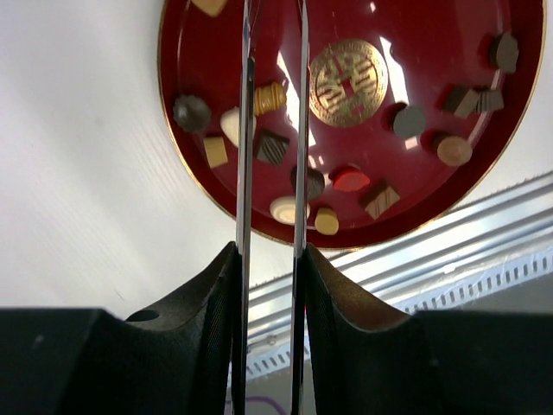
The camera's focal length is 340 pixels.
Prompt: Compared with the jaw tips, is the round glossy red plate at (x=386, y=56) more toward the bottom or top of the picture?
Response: top

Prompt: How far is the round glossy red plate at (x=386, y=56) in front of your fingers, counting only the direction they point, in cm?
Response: 19.3

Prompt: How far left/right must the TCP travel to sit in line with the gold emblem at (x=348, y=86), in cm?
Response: right: 6.5

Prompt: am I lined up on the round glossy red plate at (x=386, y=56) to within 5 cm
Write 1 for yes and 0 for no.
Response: 0

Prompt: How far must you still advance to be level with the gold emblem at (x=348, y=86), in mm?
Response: 181

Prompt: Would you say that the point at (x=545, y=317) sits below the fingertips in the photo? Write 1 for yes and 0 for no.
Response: 1

